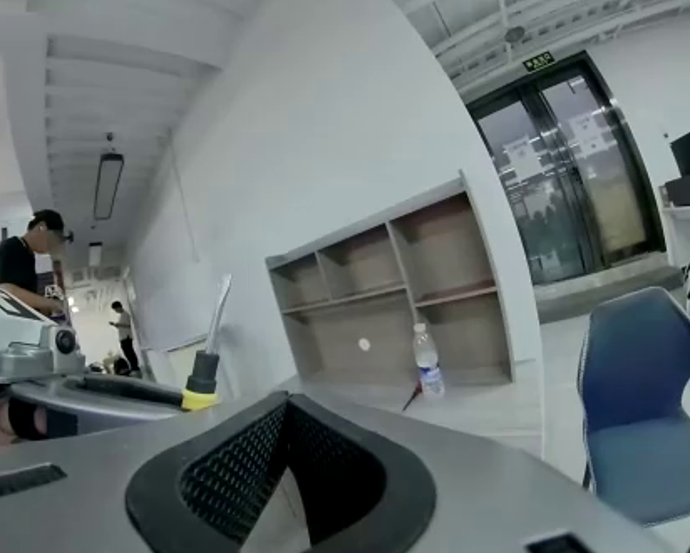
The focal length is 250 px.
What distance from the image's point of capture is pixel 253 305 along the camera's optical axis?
1.43m

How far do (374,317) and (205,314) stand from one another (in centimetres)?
145.5

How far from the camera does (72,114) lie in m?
1.00

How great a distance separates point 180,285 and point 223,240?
38.01 inches

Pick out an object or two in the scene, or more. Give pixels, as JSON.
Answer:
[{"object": "screwdriver", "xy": [203, 372]}]

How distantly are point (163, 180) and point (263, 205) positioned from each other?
1.62 m

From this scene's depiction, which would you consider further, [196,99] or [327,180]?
[196,99]

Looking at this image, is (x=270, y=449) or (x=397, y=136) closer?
(x=270, y=449)

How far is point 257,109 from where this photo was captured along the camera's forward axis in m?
1.15

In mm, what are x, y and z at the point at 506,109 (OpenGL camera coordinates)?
(2090, 1996, -2652)

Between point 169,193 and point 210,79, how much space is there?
1.09m

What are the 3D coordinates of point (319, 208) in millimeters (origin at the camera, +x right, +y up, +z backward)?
(-105, 288, -1054)

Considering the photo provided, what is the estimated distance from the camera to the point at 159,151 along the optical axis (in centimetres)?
191.5

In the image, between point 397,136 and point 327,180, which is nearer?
point 397,136

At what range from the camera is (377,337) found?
103.4cm

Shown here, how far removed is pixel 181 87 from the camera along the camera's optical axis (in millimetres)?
1405

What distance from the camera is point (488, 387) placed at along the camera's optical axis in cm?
67.5

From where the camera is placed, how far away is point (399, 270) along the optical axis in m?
0.93
